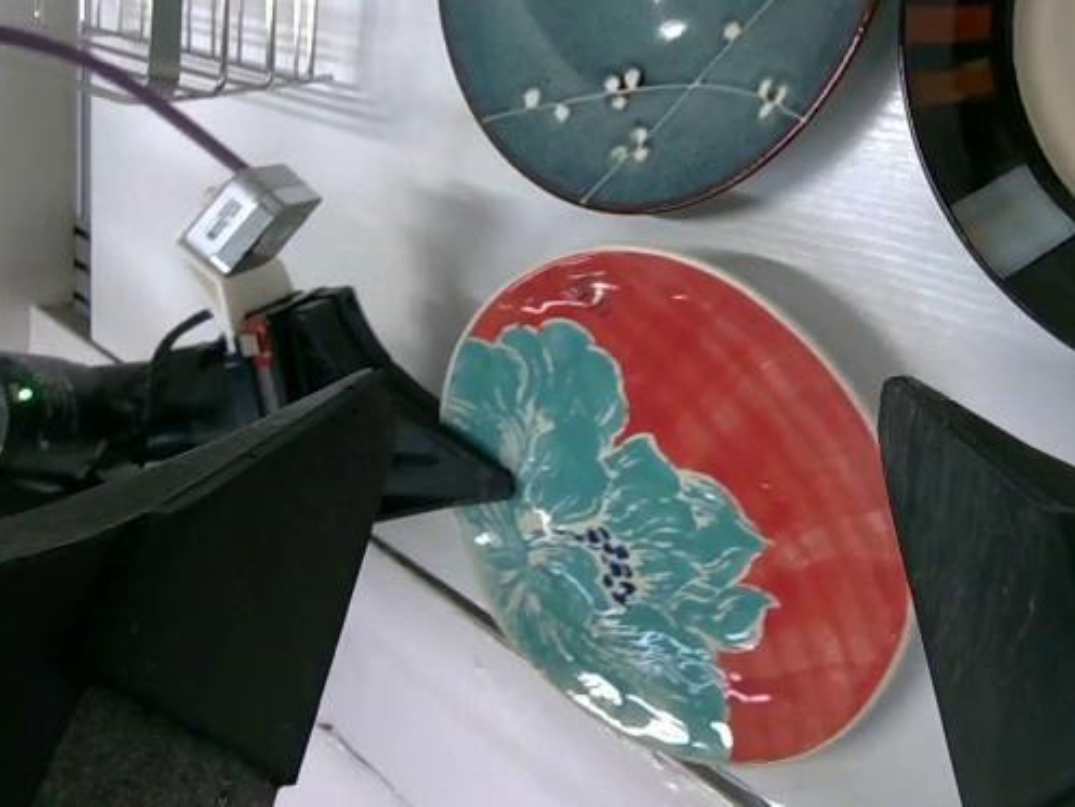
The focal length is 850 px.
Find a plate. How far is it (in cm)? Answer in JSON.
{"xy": [693, 563], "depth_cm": 34.6}
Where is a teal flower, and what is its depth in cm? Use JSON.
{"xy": [615, 559], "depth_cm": 36.8}
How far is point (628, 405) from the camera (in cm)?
35.2
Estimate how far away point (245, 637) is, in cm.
9.8
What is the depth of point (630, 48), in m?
0.348
